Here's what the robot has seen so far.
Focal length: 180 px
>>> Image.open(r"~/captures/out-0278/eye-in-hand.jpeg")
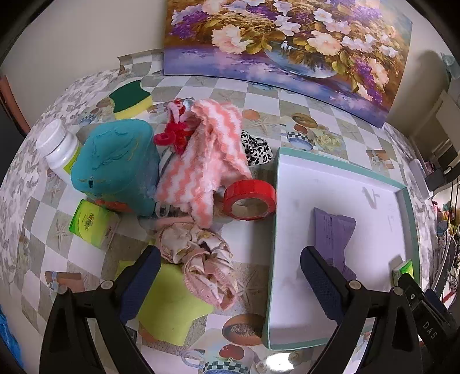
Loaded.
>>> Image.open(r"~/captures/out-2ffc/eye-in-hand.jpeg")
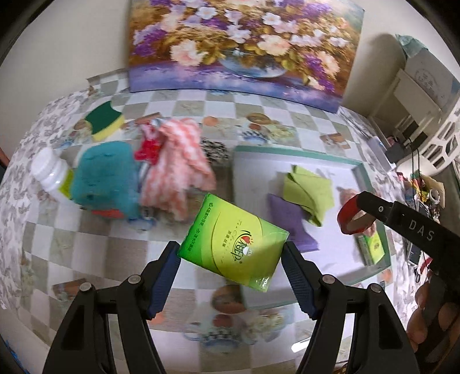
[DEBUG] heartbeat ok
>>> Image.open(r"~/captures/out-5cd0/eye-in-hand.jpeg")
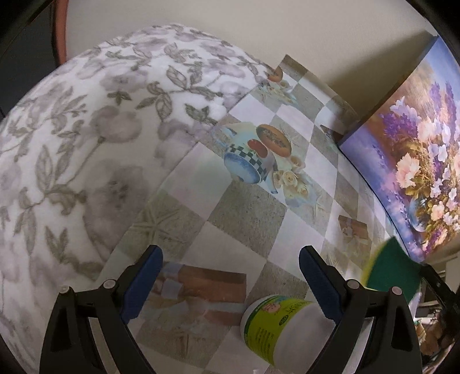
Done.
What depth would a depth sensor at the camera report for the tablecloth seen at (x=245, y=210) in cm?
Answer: It's roughly 16.3 centimetres from the lens.
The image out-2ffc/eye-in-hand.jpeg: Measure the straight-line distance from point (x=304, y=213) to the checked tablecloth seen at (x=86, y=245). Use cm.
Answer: Close to 33.6 centimetres.
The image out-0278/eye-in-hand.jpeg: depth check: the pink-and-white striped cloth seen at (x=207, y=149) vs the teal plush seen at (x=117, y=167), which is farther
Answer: The pink-and-white striped cloth, I'd say.
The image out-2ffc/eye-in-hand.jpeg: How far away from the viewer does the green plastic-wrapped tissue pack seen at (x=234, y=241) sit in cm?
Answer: Close to 10.5 centimetres.
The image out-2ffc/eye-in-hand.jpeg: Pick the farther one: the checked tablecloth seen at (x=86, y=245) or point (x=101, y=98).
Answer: Looks like point (x=101, y=98).
